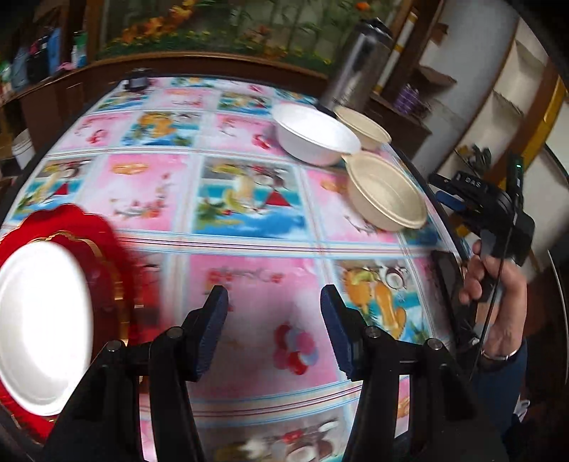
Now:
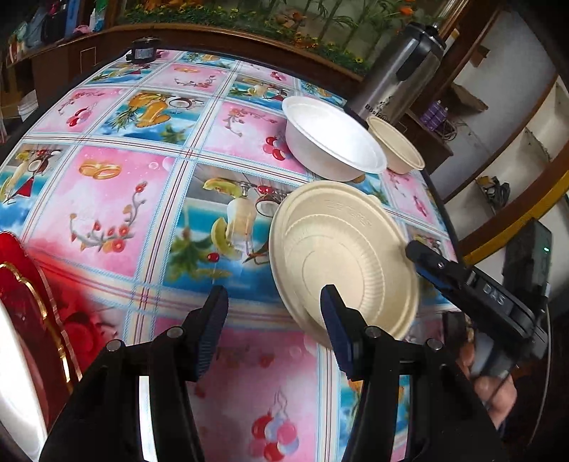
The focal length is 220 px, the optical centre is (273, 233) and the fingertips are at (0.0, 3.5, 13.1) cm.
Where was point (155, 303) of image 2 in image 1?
[188, 245]
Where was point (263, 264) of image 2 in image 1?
[265, 214]
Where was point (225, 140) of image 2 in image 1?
[224, 140]
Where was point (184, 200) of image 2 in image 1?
[201, 180]
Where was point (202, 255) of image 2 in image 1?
[219, 212]
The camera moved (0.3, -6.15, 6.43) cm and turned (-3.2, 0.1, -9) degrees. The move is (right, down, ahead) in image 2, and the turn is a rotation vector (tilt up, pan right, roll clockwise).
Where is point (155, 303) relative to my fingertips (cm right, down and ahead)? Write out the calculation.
Same point in image 1: (188, 245)
Lens distortion: too large to triangulate
Depth by eye ≈ 13.3 cm
Right of the camera ≈ -8.3 cm
Down from the camera ≈ 5.0 cm
From the fingertips = (right, down, depth) − fingertips = (-8.3, 5.0, 13.3) − (0.0, 3.5, 13.1) = (-8.3, 1.5, 0.2) cm
If I closed now, would that point be between the fingertips? no
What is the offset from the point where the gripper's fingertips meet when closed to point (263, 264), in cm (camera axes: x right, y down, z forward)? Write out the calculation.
Same point in image 1: (265, 214)
Lens distortion: small
Corrected for the turn = (265, 214) rotated by (3.2, -0.1, 9) degrees = (269, 201)
Shift in y = 201 − 264 = -63 px
Pixels from centre = 201 − 233 = -32 px
Depth = (focal length × move down − pixels from centre × move ahead) / shift = (220 × (-6.15) − (-32) × 6.43) / (-63) = (-1353 − (-205.76)) / (-63) = -1147.24 / (-63) = 18.2 cm
Right of the camera = (x − centre x) × depth / focal length = (263 − 273) × 18.2 / 220 = -0.8 cm
Down from the camera = (y − centre y) × depth / focal length = (264 − 233) × 18.2 / 220 = 2.6 cm
From the fingertips = (right, down, depth) − fingertips = (-0.8, 2.6, 18.2) − (0.0, 3.5, 13.1) = (-0.8, -0.9, 5.1) cm
If I closed now, would that point be between the fingertips? no
